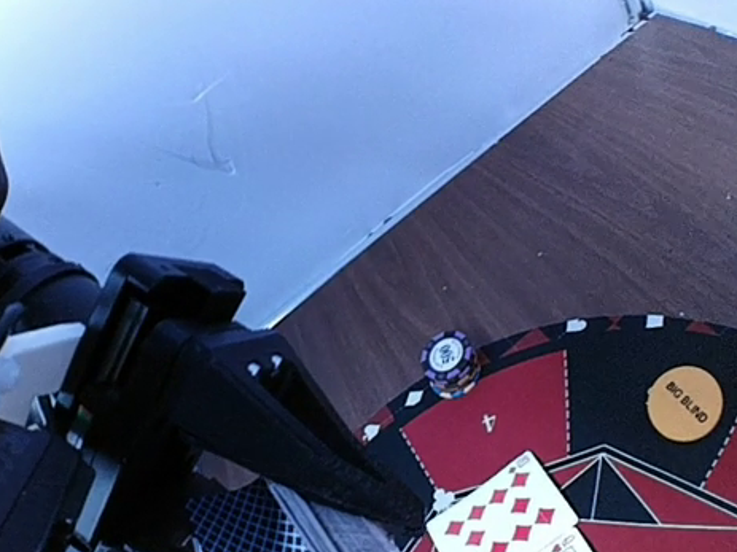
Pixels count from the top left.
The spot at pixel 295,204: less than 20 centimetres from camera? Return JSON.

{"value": false}

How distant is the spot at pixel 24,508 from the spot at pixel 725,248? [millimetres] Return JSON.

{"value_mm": 412}

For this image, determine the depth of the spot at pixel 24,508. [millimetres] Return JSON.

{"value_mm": 67}

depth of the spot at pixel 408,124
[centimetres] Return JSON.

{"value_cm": 56.6}

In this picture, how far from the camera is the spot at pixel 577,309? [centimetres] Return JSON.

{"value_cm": 37.5}

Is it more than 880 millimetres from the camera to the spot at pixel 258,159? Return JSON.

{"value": false}

